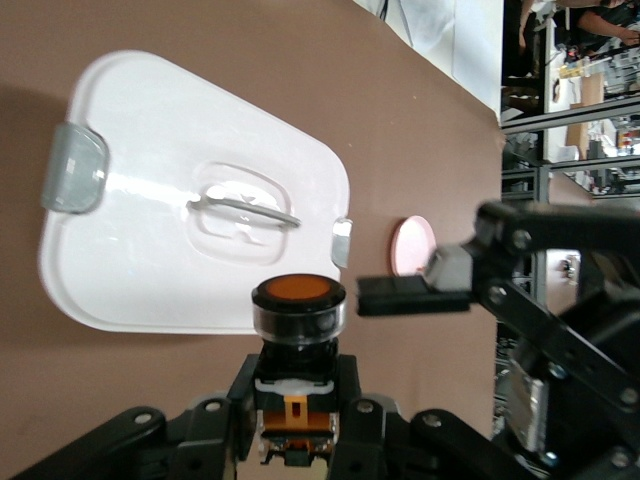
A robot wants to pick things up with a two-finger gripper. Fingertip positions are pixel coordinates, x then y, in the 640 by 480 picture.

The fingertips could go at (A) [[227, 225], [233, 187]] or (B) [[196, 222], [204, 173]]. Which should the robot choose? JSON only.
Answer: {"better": "A", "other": "slips"}

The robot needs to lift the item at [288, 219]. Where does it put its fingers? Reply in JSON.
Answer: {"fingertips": [[251, 227], [255, 198]]}

